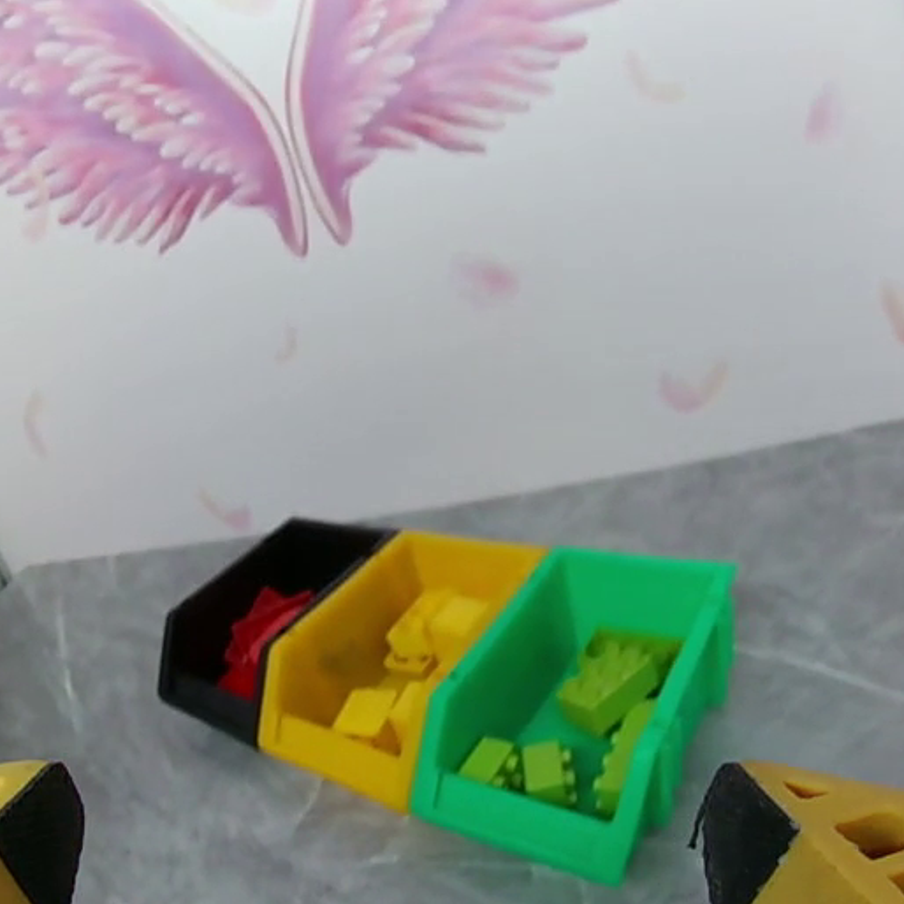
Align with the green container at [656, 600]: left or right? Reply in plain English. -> Compared with the jaws, the green container at [656, 600] is off to the right.
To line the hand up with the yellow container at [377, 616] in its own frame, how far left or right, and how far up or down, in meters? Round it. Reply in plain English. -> The alignment correction needed for the yellow container at [377, 616] in the end effector's frame is 0.01 m left and 0.24 m down.
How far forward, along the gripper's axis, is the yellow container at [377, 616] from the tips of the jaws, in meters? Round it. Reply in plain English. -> Only counting the approach direction, the yellow container at [377, 616] is forward of the fingertip plane by 0.33 m.
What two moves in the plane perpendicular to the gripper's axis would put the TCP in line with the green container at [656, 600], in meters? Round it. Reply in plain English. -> Aligning the claw with the green container at [656, 600] in gripper coordinates takes 0.16 m right and 0.18 m down.
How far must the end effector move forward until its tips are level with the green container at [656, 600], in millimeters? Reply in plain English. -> Moving straight along its axis, the tool tip reaches the level of the green container at [656, 600] after 263 mm.
